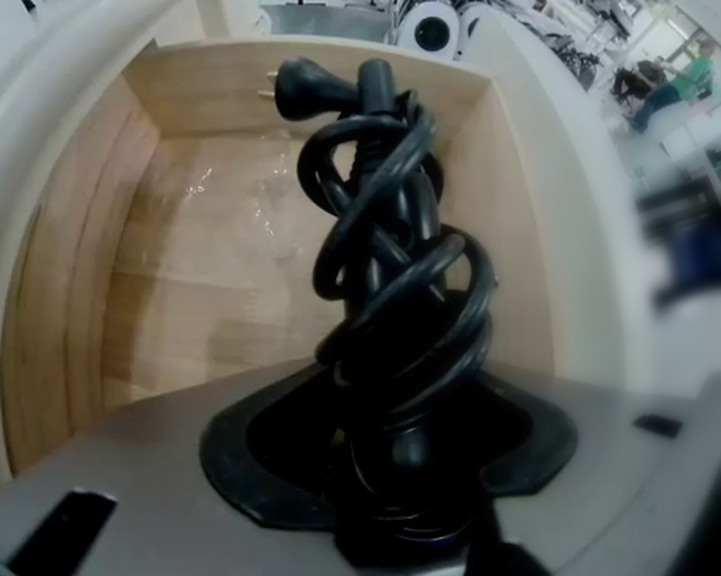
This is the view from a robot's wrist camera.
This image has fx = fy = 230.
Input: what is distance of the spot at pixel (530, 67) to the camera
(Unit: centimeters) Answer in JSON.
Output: {"estimate_cm": 7.2}
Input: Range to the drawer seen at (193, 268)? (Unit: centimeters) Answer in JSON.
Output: {"estimate_cm": 14.0}
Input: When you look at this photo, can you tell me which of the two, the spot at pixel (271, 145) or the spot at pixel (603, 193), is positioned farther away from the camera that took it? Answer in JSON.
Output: {"estimate": "spot at pixel (271, 145)"}
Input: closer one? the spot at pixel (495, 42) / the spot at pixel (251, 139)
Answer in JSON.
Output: {"estimate": "spot at pixel (495, 42)"}
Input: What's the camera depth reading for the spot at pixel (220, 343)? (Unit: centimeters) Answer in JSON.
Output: {"estimate_cm": 13.7}
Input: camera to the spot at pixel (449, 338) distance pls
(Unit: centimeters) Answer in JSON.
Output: {"estimate_cm": 6.9}
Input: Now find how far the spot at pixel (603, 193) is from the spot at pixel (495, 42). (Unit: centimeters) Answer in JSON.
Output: {"estimate_cm": 13.2}
